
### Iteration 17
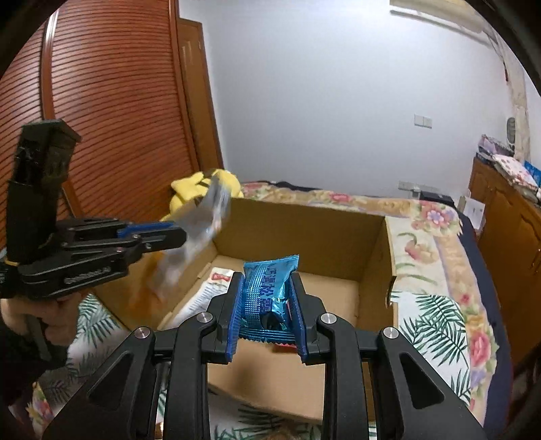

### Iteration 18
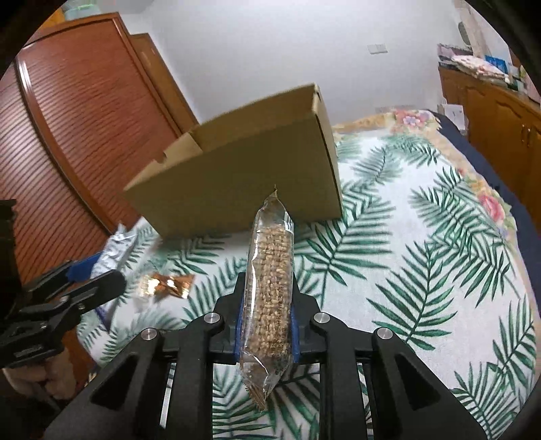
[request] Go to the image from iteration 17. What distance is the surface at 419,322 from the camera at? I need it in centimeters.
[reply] 21.4 centimeters
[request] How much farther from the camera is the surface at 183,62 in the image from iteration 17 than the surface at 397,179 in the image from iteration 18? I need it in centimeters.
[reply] 57.0 centimeters
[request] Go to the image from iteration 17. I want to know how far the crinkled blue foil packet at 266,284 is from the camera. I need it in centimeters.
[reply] 11.3 centimeters
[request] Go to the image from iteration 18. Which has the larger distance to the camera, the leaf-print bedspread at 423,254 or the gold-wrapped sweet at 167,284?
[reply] the gold-wrapped sweet
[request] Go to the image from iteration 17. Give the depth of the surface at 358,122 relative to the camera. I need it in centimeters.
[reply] 145.9 centimeters
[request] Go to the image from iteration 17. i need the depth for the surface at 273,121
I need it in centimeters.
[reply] 174.8 centimeters
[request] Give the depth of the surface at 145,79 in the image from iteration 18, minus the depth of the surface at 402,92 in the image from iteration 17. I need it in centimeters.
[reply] -30.1 centimeters
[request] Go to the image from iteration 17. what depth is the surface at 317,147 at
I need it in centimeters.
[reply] 173.5 centimeters
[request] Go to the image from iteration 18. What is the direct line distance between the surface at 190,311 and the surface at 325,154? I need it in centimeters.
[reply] 21.9 centimeters
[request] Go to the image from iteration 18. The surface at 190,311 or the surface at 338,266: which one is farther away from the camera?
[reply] the surface at 190,311
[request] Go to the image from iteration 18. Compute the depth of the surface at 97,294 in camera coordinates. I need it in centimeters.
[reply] 9.8 centimeters
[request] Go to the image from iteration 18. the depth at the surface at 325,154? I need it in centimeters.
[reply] 17.5 centimeters
